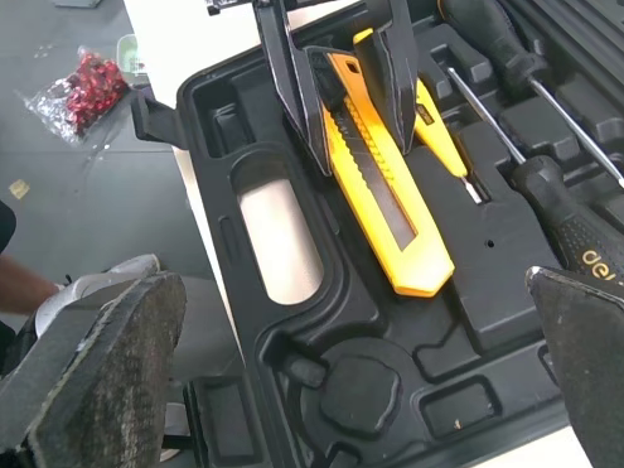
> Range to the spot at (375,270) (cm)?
About 20.4 cm.
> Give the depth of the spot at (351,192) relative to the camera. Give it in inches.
8.1 in.
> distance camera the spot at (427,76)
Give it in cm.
About 24.3 cm.
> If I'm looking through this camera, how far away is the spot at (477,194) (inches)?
8.1 in from the camera.
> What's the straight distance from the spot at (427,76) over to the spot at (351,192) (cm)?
Close to 8.2 cm.
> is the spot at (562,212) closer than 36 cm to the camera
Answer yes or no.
yes
